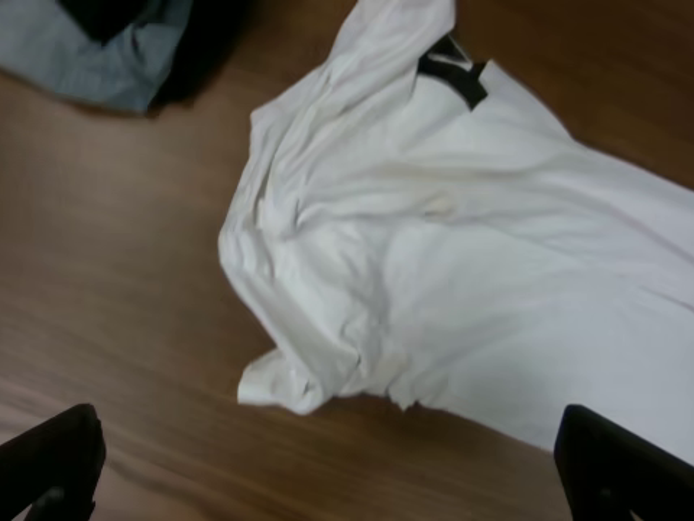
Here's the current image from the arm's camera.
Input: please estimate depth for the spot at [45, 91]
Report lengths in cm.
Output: 38.5
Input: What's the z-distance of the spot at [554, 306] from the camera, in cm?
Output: 45.8
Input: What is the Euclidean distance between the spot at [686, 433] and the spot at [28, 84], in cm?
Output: 70.0
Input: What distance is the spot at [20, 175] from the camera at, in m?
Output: 0.383
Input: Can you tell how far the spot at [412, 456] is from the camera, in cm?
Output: 44.1
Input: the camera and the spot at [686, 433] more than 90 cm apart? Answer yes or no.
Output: no
